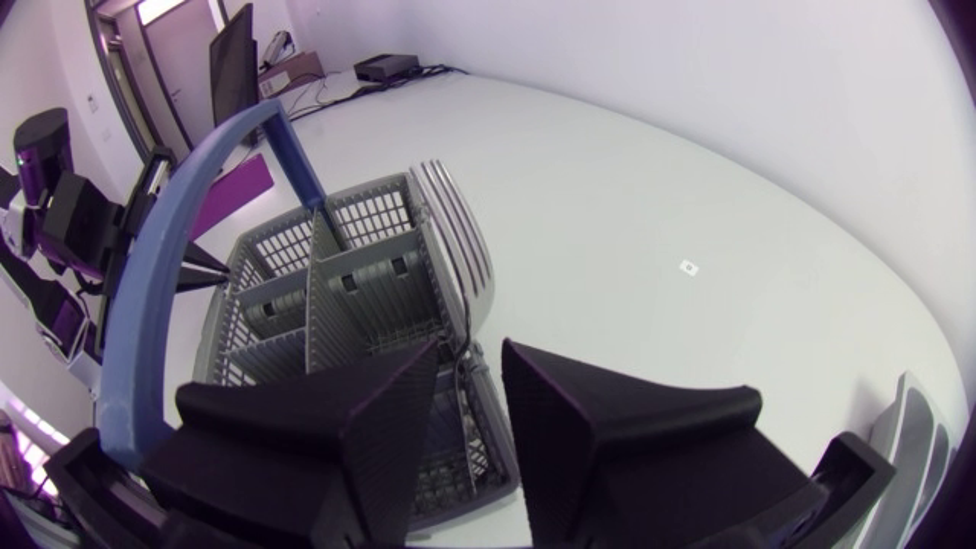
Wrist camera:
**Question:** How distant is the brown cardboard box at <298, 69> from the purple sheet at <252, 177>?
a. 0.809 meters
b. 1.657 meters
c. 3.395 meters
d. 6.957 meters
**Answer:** b

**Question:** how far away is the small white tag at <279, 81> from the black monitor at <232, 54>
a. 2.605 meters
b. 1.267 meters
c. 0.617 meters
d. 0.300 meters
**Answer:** b

